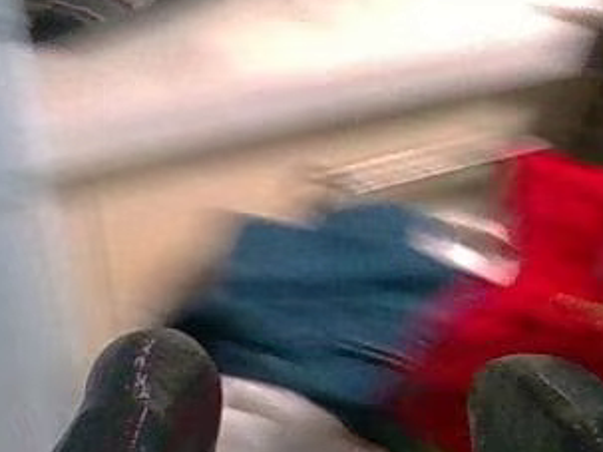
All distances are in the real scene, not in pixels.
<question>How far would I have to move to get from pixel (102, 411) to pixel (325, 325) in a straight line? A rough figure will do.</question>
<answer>336 millimeters</answer>
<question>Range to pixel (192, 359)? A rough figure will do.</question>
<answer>I'd say 93 millimeters.</answer>
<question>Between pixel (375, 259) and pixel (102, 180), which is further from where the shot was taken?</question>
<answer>My answer is pixel (102, 180).</answer>
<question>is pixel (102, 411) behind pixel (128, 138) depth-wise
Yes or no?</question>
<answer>No</answer>
